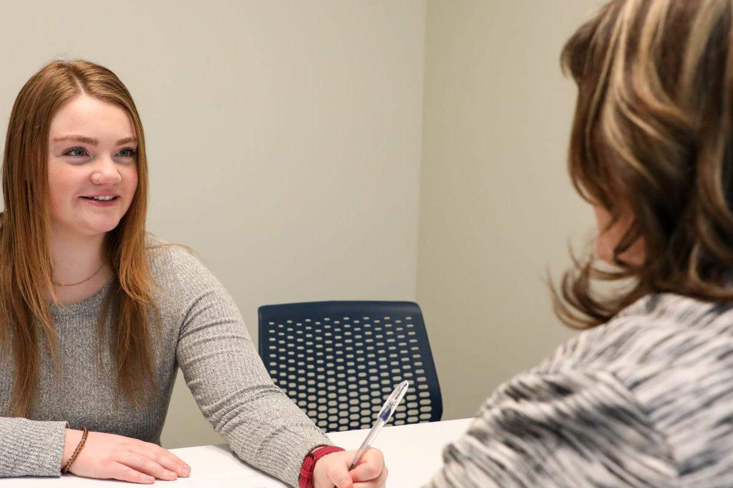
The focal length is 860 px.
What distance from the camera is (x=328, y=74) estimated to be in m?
3.11

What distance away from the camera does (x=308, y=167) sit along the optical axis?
311 cm

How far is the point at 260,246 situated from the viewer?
304 centimetres

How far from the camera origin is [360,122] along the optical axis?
3.20 metres

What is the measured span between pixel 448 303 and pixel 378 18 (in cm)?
107

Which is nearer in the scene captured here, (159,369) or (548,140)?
(159,369)

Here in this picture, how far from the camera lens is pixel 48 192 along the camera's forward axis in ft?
5.20

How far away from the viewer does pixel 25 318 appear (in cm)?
154

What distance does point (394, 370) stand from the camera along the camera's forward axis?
199cm

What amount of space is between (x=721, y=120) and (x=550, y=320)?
2099 mm

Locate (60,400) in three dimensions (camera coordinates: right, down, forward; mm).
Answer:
(-572, 293, 1569)

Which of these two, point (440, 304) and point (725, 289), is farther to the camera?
point (440, 304)

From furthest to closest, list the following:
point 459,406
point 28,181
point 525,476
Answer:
1. point 459,406
2. point 28,181
3. point 525,476

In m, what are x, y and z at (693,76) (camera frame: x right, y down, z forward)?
(0.22, -0.11, 0.61)

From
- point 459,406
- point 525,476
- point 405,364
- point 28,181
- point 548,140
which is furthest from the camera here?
point 459,406

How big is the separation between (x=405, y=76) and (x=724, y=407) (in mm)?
2816

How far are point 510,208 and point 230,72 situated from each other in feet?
3.40

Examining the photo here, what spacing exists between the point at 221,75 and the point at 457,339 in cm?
125

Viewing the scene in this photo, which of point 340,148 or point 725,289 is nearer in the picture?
point 725,289

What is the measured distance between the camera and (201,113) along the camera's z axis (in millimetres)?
2879

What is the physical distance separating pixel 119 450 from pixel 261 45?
77.2 inches

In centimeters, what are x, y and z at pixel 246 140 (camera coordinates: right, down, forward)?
(-41, -35, 297)

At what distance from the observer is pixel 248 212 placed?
9.84 feet
